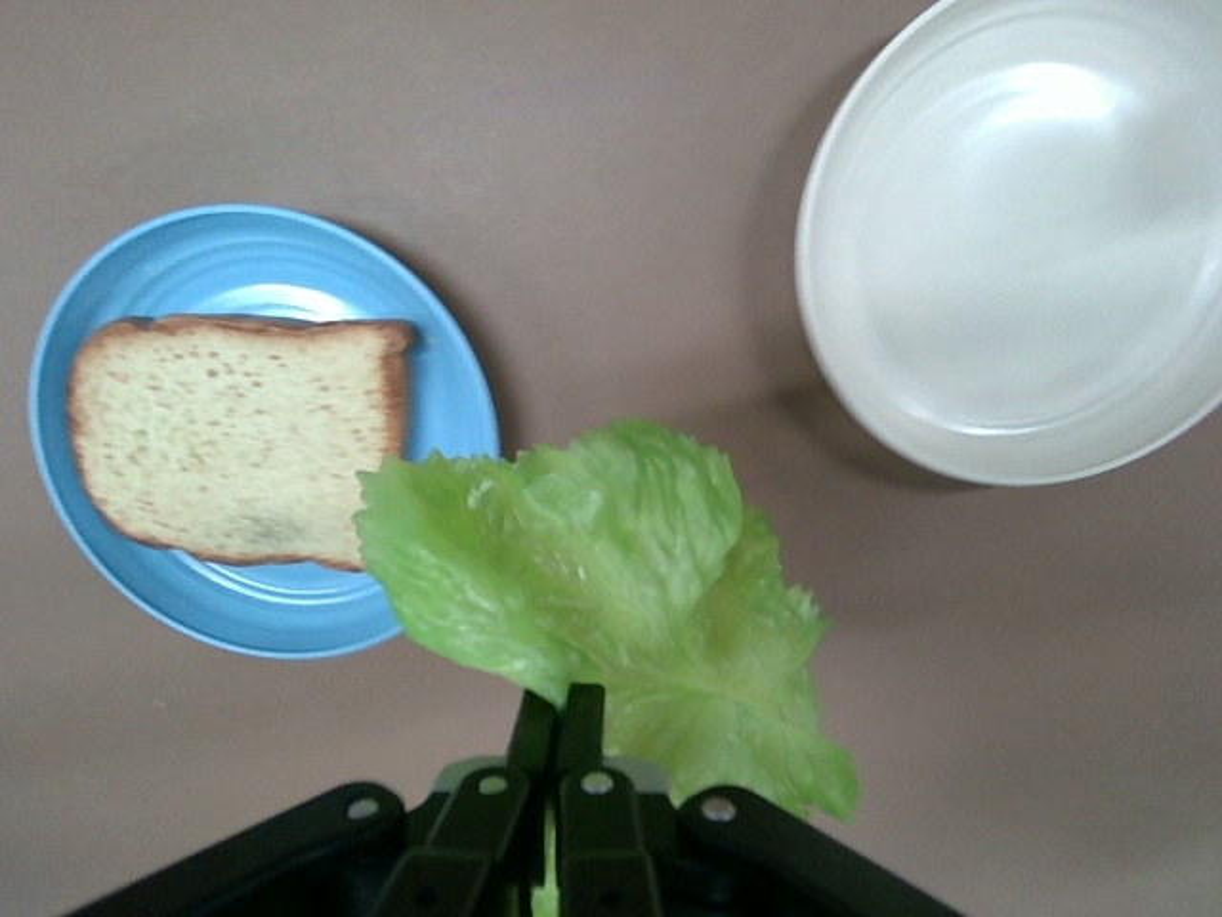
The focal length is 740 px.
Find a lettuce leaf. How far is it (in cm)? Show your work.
Location: (608, 558)
Edges: (584, 681), (720, 454)
Size in pixels = √((720 − 584)² + (681 − 454)²) = 265 px
Actual size ≈ 5.9 cm
Depth = focal length × actual size ÷ size in pixels = 740 × 5.9 ÷ 265 = 16.5 cm
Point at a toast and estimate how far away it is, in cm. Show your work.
Location: (226, 430)
Edges: (72, 430), (402, 447)
Size in pixels = √((402 − 72)² + (447 − 430)²) = 330 px
Actual size ≈ 14.2 cm
Depth = focal length × actual size ÷ size in pixels = 740 × 14.2 ÷ 330 = 31.8 cm
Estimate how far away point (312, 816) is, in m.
0.11
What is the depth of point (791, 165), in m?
0.30
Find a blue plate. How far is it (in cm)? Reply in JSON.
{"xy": [243, 258], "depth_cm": 31.1}
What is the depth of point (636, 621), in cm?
15.0
